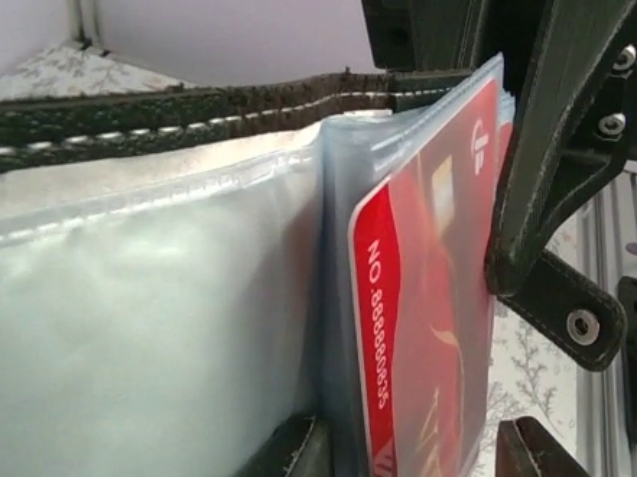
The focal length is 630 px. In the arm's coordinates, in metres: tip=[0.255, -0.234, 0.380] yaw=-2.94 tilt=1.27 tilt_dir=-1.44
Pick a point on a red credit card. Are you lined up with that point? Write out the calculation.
Red credit card: pixel (421, 223)
Where the gripper would land, going straight down: (415, 454)
Offset right in the picture ≈ -0.004 m
Offset up in the picture ≈ 0.023 m
Picture right, in the arm's axes = (cos(yaw), sin(yaw)) = (cos(-2.94), sin(-2.94)) = (-0.980, -0.200)
Picture up, in the arm's axes = (-sin(yaw), cos(yaw)) = (0.200, -0.980)
Move = offset right * picture right + offset up * picture up = -0.004 * (-0.980, -0.200) + 0.023 * (0.200, -0.980) = (0.009, -0.022) m
Target = tip + move = (0.255, -0.234) + (0.009, -0.022) = (0.264, -0.256) m
Length of the move = sqrt(0.009^2 + (-0.022)^2) = 0.024 m
Lined up (within 0.02 m)? 0.024 >= 0.02, so no
